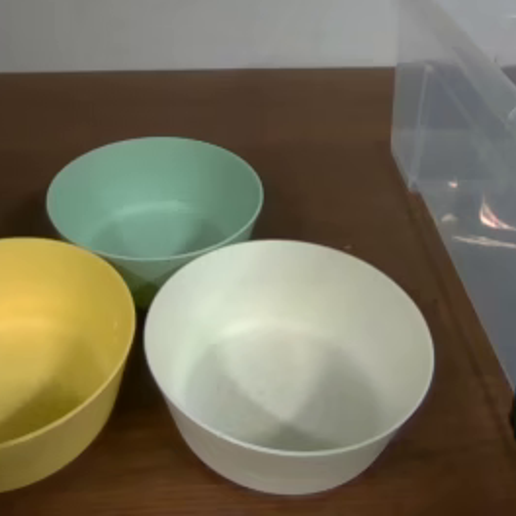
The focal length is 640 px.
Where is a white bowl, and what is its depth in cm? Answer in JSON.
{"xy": [288, 343], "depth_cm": 31.8}
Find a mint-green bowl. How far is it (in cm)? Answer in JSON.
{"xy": [159, 196], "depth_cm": 41.6}
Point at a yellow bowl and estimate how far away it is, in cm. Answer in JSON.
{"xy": [2, 321], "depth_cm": 32.2}
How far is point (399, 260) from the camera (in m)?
0.38
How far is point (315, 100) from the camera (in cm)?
56.8
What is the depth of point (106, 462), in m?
0.27
